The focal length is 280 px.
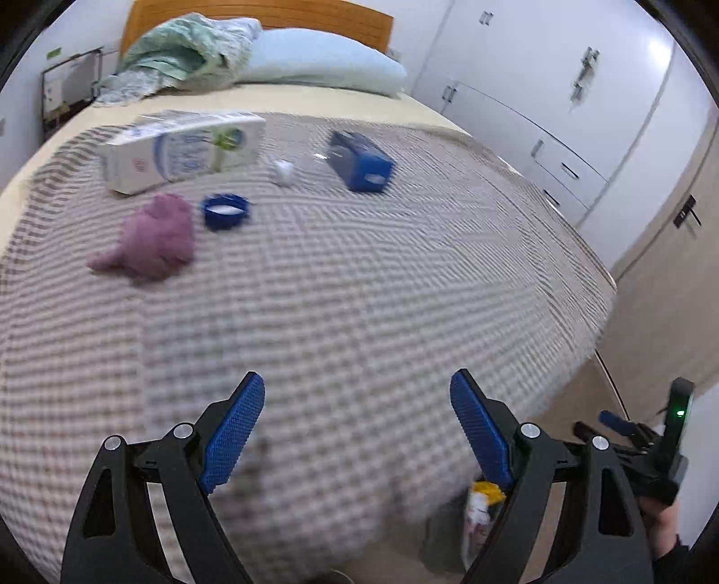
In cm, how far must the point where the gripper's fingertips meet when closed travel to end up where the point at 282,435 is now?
7.4

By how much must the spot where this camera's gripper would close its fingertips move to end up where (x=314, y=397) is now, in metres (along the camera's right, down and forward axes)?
(-0.028, 0.031, 0.051)

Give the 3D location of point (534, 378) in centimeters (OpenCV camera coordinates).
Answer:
(20.3, 8.6, 26.0)

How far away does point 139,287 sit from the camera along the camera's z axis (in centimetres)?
18.3

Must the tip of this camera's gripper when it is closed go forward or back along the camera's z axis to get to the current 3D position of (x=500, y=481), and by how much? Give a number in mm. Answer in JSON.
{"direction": "back", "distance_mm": 72}

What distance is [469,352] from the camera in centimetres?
25.1

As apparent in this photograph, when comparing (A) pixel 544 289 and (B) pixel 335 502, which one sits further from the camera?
(A) pixel 544 289

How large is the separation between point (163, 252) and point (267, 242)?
10.5 cm

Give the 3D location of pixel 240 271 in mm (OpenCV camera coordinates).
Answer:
(-101, -27, 227)

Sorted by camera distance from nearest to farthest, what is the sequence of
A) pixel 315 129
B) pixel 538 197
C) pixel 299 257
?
pixel 299 257
pixel 315 129
pixel 538 197

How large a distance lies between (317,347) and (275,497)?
11.4cm

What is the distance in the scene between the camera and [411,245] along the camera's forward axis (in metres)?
0.334

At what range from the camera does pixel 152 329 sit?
0.168 m

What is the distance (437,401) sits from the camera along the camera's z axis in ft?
0.683

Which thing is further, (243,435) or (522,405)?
(522,405)

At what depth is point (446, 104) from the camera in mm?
1573

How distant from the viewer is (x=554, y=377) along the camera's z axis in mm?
275

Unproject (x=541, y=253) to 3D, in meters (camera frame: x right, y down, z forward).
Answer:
(0.387, -0.102, 0.477)

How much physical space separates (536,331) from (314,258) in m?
0.298

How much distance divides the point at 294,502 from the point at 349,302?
0.167 meters

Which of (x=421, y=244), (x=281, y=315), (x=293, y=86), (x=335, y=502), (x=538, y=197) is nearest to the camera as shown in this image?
(x=335, y=502)

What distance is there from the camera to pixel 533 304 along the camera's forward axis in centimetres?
34.9

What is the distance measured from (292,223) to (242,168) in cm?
14.2

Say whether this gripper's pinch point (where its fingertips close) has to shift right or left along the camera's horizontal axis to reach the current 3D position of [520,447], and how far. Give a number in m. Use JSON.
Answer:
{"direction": "right", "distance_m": 0.050}

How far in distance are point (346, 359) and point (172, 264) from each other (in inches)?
6.57

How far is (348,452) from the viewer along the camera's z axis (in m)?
0.165
